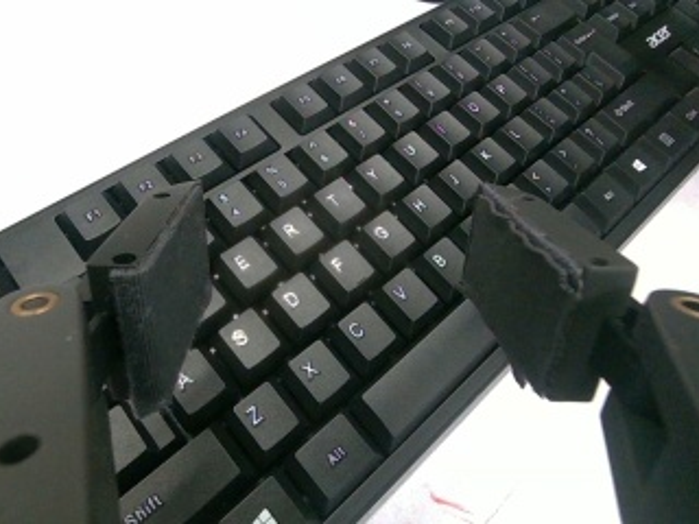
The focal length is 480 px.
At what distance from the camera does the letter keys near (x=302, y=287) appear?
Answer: Around 14.1 cm.
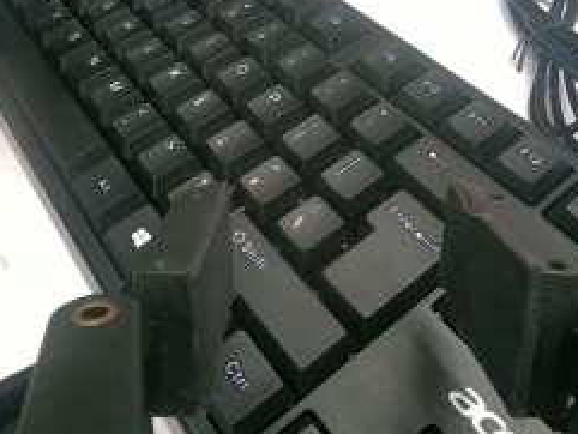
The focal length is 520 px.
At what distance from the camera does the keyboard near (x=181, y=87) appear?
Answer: Around 17.4 cm.
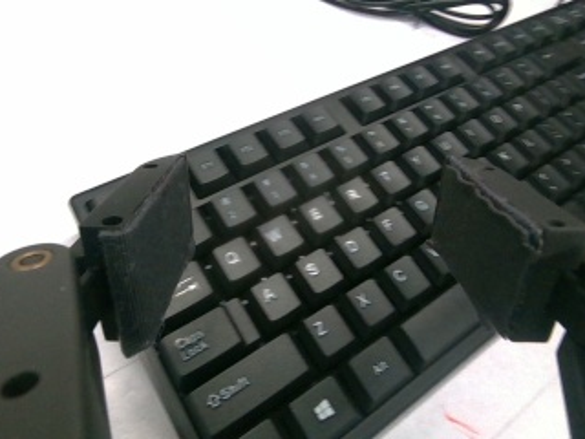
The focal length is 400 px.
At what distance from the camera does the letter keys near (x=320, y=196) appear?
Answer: Around 16.0 cm.
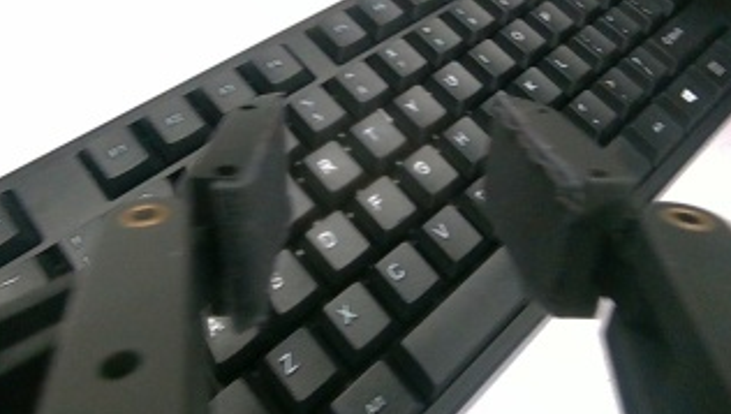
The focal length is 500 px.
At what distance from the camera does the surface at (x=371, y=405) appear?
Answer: Around 12.6 cm.
